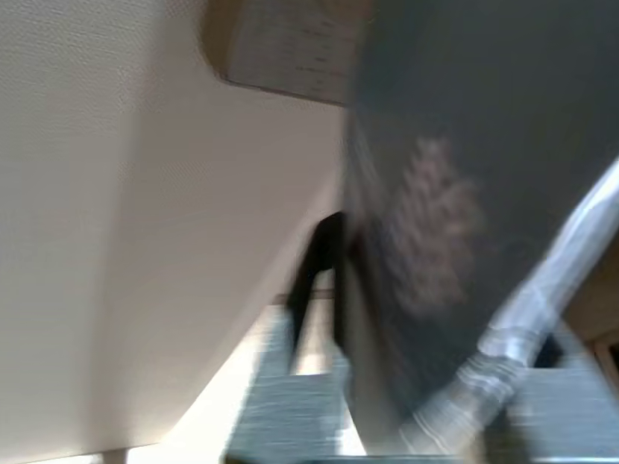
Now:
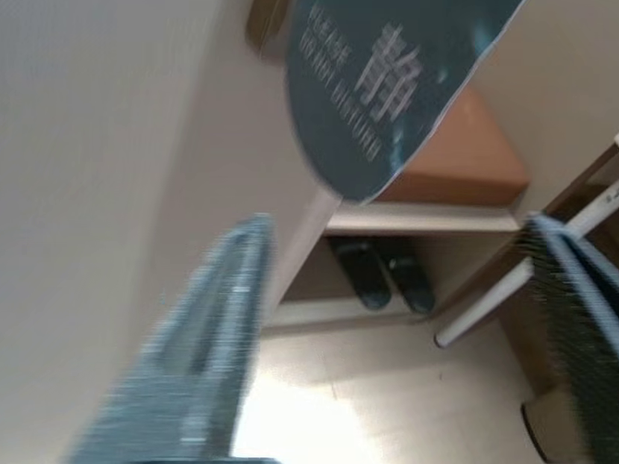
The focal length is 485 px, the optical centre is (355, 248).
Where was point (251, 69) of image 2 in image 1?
[212, 84]
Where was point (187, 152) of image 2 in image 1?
[140, 177]
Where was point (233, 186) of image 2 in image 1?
[201, 209]
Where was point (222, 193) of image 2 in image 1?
[189, 216]
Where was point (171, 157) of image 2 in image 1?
[121, 182]
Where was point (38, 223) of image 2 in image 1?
out of view
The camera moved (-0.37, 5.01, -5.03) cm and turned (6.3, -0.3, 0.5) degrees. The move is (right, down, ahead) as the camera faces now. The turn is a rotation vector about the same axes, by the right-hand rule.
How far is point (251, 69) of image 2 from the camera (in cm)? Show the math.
Match in image 1: (212, 84)
Lens distortion: small
Without the rotation = (212, 84) rotated by (-6.3, 0.3, -0.5) degrees = (218, 143)
Shift in y = 143 - 69 = 74 px
Pixels from centre = 143 - 248 = -105 px
Depth = (focal length · move down - pixels from centre · move ahead) / shift = (485 · 5.01 - (-105) · (-5.03)) / 74 = (2429.85 - 528.15) / 74 = 1901.7 / 74 = 25.7 cm
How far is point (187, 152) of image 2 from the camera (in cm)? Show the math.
Match in image 1: (140, 177)
Lens distortion: small
Without the rotation = (140, 177) rotated by (-6.3, 0.3, -0.5) degrees = (145, 233)
Shift in y = 233 - 152 = 81 px
Pixels from centre = 233 - 248 = -15 px
Depth = (focal length · move down - pixels from centre · move ahead) / shift = (485 · 5.01 - (-15) · (-5.03)) / 81 = (2429.85 - 75.45) / 81 = 2354.4 / 81 = 29.1 cm
